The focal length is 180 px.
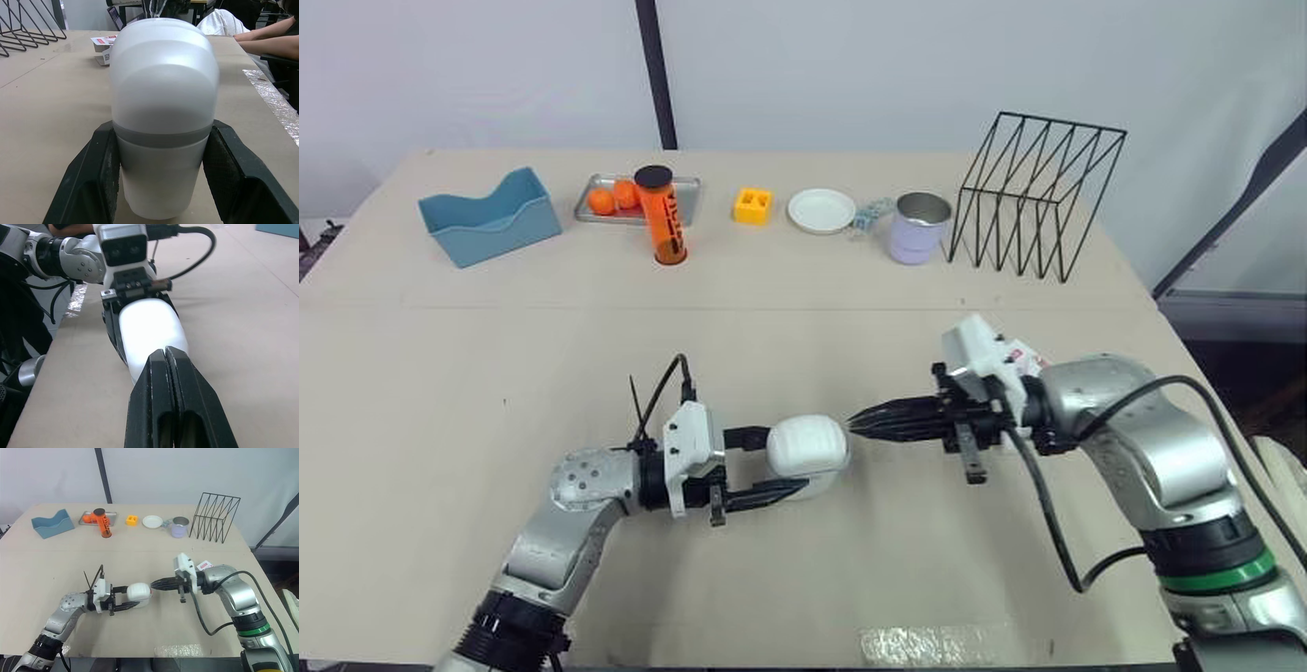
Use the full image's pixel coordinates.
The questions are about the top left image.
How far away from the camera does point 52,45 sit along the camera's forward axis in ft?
1.383

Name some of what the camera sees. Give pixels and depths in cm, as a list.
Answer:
- rounded lid [163, 61]: 5.9 cm

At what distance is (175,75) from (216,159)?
1.41 inches

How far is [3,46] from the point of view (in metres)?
0.403

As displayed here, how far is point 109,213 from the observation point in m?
0.064

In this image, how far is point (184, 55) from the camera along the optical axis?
61mm

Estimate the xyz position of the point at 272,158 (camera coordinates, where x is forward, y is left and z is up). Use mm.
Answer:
(156, -105, -40)

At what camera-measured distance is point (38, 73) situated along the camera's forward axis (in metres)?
0.292

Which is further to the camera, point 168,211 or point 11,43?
point 11,43

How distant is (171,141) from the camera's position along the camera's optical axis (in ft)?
0.213

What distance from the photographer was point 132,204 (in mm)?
95

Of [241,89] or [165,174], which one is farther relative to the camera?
[241,89]

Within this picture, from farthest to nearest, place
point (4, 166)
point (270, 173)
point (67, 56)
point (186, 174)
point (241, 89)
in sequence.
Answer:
point (67, 56) > point (241, 89) > point (4, 166) > point (186, 174) > point (270, 173)

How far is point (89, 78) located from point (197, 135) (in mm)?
247

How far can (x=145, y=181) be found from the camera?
7.9cm

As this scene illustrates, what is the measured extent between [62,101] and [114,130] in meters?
0.175

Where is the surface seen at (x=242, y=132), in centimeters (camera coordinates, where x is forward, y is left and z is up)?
(18.4, -9.3, -2.1)
